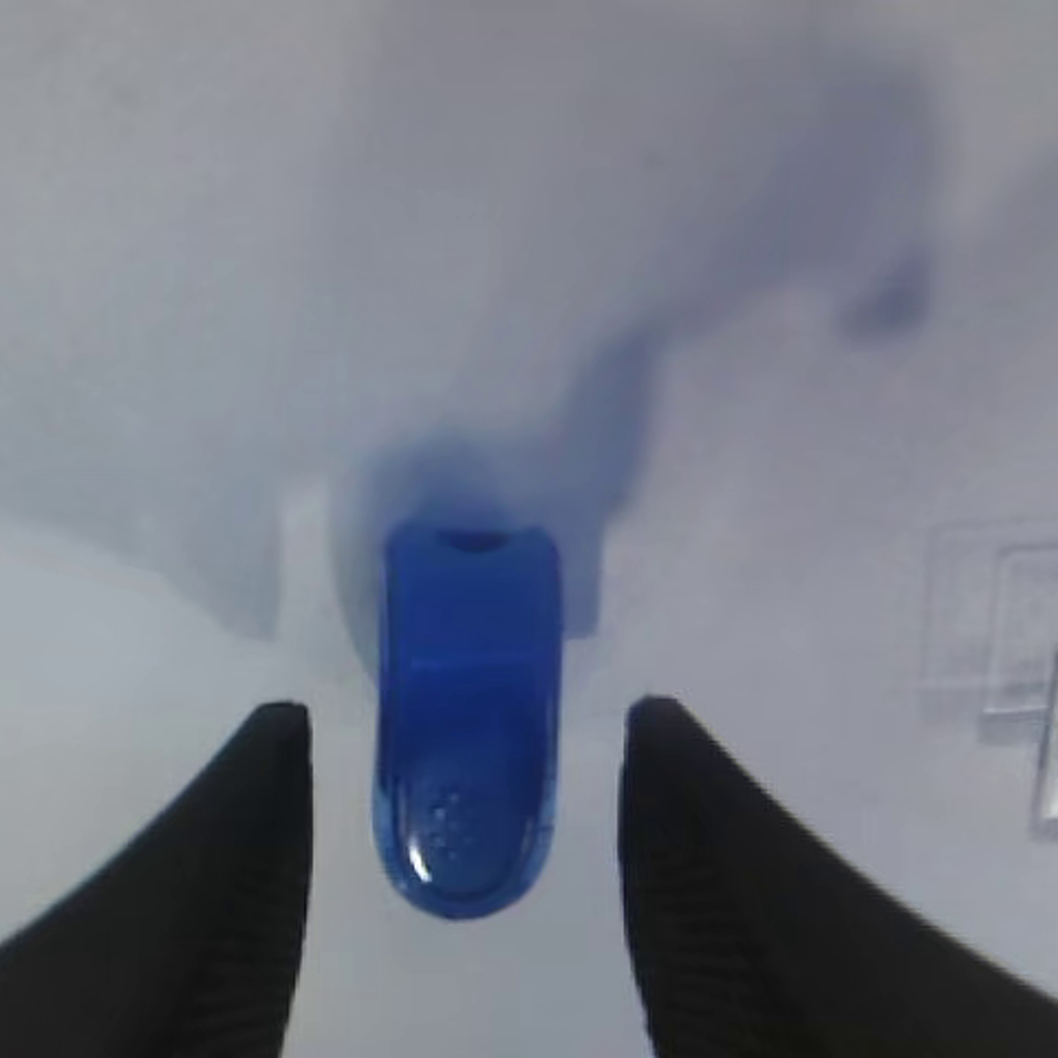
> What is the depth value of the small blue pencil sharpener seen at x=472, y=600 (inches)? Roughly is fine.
Approx. 4 inches
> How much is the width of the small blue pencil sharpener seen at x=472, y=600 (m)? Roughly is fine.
Approx. 0.02 metres
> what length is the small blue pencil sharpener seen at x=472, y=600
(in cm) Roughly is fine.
Approx. 4 centimetres
